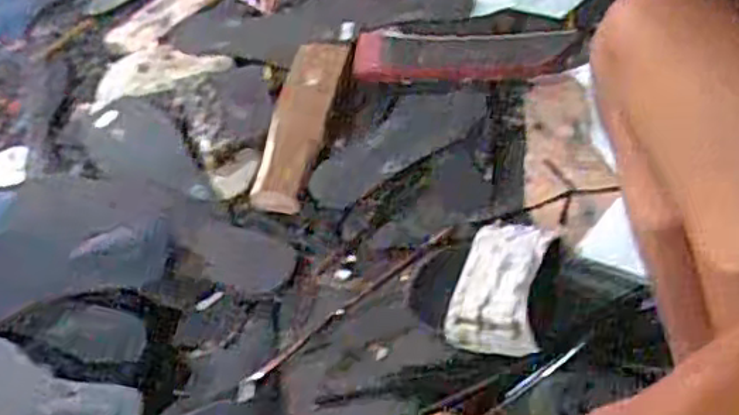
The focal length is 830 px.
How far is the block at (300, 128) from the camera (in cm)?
89.2
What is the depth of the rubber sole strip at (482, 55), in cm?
95.1
